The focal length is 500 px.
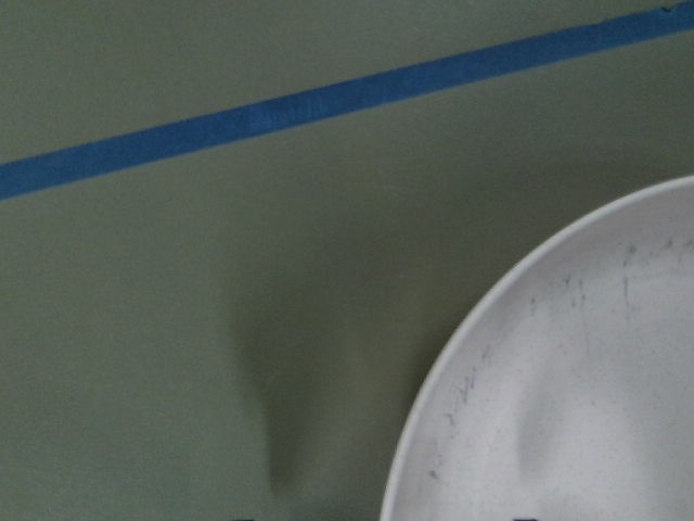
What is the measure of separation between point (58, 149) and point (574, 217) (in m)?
0.165

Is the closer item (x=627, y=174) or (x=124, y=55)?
(x=124, y=55)

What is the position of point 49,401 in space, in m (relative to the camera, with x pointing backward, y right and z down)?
(-0.151, -0.089, 0.041)

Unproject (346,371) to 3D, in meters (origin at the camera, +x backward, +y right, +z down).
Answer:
(-0.163, 0.000, 0.035)

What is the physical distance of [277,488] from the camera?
16.2 centimetres

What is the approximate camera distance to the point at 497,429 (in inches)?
6.48

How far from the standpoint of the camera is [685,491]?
17.5 centimetres

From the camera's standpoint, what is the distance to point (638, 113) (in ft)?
0.569

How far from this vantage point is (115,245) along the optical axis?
0.152 m

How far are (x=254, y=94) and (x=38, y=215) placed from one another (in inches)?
2.89

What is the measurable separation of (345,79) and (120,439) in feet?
0.430

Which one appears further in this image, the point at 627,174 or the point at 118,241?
the point at 627,174

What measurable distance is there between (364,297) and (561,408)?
0.075 metres

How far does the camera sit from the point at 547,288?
158 millimetres

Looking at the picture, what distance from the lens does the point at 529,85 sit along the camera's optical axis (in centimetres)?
16.8

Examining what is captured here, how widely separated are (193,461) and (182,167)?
91 mm

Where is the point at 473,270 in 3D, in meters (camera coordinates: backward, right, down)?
(-0.168, 0.042, 0.002)

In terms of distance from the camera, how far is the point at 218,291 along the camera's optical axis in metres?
0.156

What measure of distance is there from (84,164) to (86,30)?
39 mm

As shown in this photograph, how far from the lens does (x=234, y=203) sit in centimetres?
15.6
